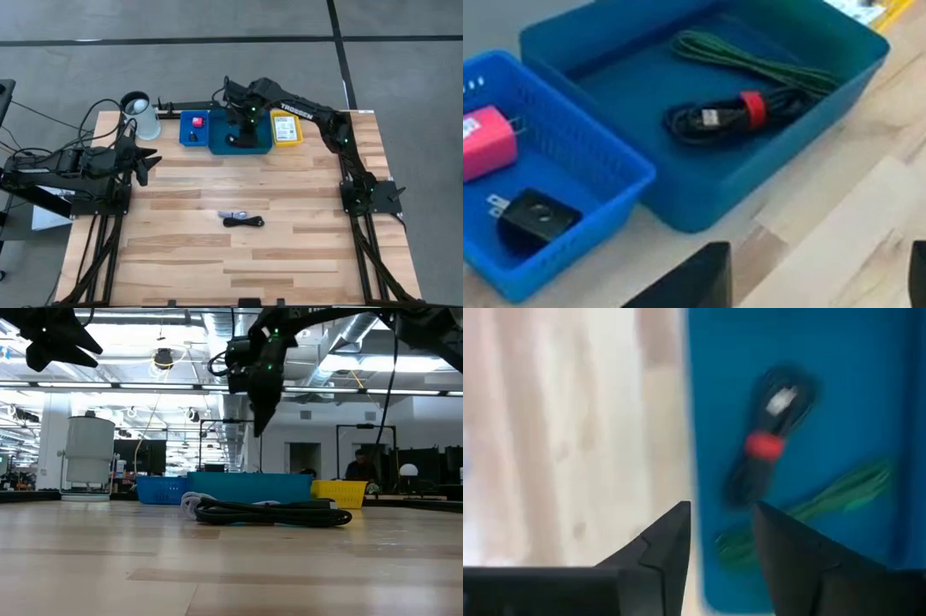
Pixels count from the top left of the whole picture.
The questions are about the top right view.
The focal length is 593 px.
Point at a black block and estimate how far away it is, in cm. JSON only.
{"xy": [535, 214], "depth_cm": 34.7}
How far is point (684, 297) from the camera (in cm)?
8.0
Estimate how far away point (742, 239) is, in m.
0.42
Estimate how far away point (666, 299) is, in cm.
8.0
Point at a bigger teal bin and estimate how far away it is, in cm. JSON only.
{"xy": [826, 40], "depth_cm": 54.7}
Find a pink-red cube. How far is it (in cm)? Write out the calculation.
Position in the image: (474, 144)
Edges: (464, 114), (489, 172)
Apparent span = √((489 − 464)² + (172 − 114)²) = 63 px
Actual span ≈ 4.1 cm
Depth = focal length × actual span ÷ apparent span = 593 × 4.1 ÷ 63 = 38.6 cm
